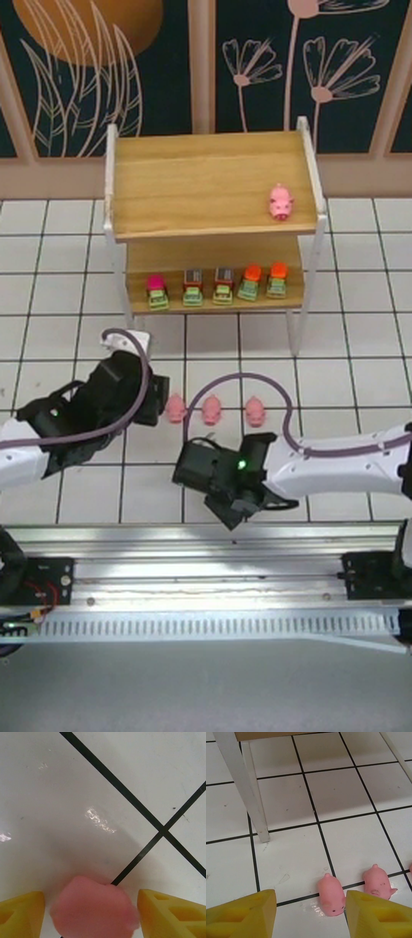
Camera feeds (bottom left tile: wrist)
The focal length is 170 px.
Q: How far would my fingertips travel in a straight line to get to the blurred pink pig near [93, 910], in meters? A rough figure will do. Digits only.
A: 0.01
